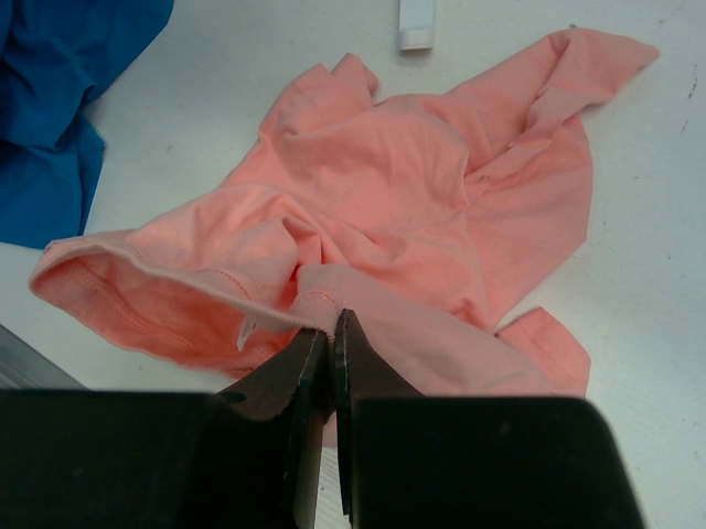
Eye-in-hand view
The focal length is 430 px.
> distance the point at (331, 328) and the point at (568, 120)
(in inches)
11.9 inches
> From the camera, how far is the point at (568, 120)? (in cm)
33.6 centimetres
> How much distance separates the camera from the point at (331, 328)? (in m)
0.132 metres
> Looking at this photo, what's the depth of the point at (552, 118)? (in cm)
31.9 centimetres
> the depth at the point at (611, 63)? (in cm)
35.0 centimetres
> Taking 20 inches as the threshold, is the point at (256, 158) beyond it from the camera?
nope
